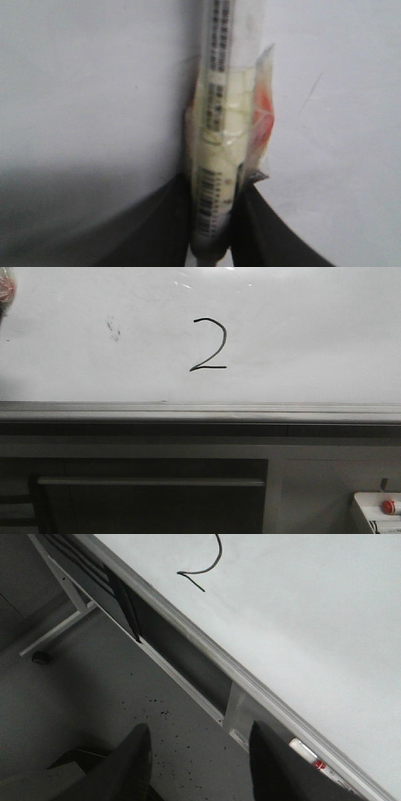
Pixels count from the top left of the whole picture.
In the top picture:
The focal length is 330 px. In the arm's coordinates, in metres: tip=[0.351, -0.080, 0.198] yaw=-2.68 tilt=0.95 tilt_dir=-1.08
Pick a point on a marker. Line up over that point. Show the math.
Marker: pixel (221, 93)
Spot straight below the gripper: (211, 198)
Error right in the picture: about 0.003 m
Error up in the picture: about 0.012 m
Picture right, in the arm's axes = (cos(yaw), sin(yaw)) = (cos(-2.68), sin(-2.68)) = (-0.895, -0.445)
Picture up, in the arm's axes = (-sin(yaw), cos(yaw)) = (0.445, -0.895)
Move = error right * picture right + error up * picture up = 0.003 * (-0.895, -0.445) + 0.012 * (0.445, -0.895) = (0.003, -0.012) m
Goal = tip + move = (0.351, -0.080) + (0.003, -0.012) = (0.354, -0.092) m
Distance to move = sqrt(0.003^2 + (-0.012)^2) = 0.012 m
Lined up already (within 0.02 m)? 0.012 < 0.02, so yes
